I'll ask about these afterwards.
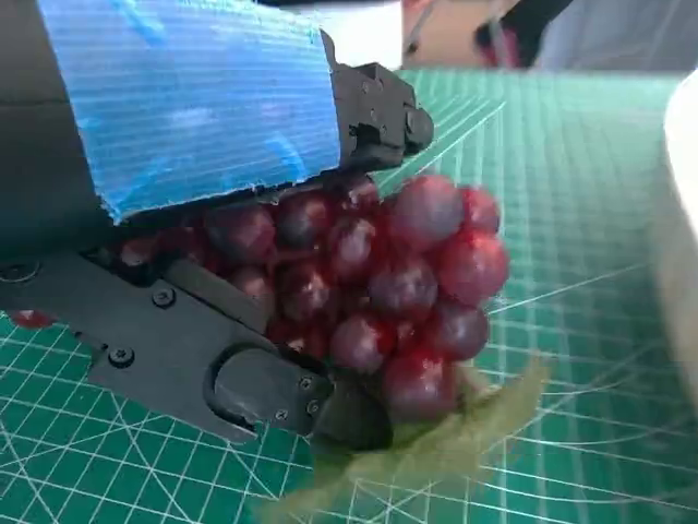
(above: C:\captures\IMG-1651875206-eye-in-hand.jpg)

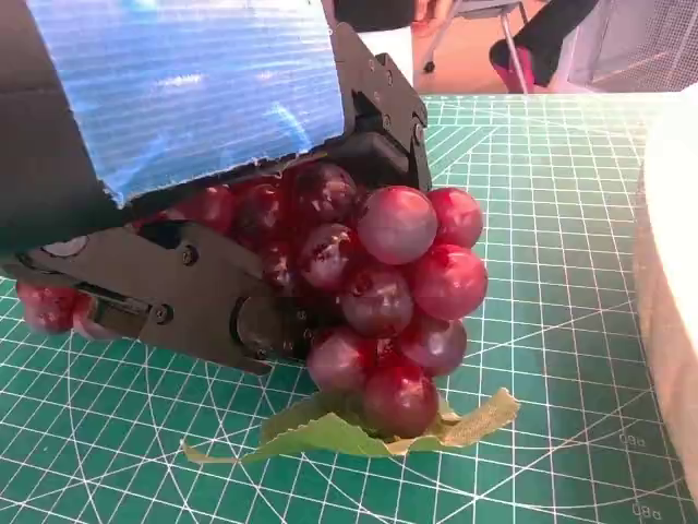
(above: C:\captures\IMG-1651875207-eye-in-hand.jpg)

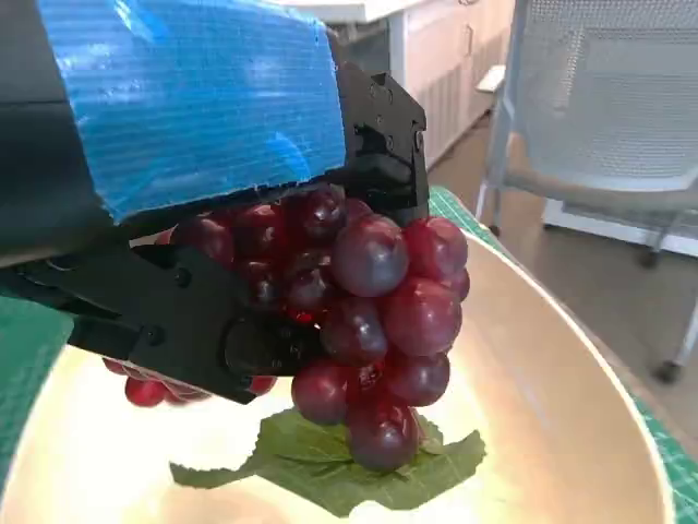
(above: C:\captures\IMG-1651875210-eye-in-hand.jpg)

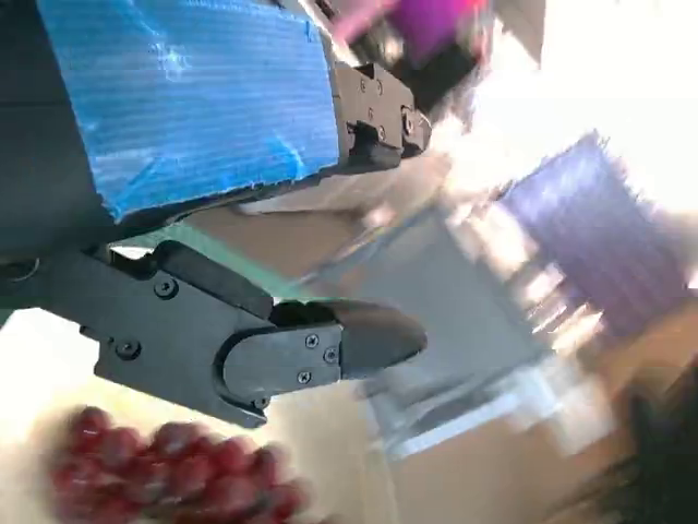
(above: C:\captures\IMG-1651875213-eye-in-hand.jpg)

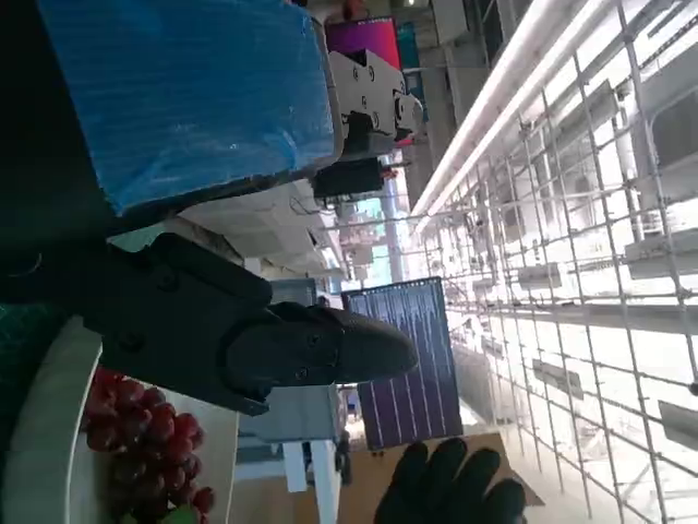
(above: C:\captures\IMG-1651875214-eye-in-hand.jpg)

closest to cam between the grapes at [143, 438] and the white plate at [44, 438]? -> white plate
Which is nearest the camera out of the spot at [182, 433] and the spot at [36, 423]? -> spot at [36, 423]
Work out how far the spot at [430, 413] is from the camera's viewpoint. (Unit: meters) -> 1.629
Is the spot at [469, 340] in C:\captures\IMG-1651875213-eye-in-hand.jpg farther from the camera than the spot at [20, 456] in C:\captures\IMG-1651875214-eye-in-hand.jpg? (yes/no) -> yes
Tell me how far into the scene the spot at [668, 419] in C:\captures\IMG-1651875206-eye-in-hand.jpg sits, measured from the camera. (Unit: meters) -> 0.116
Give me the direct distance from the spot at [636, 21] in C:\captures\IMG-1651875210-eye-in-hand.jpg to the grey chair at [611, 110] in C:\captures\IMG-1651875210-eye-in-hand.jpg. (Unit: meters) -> 0.153
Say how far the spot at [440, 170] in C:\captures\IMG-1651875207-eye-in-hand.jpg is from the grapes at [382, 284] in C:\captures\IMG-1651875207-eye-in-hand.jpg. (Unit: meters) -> 0.123
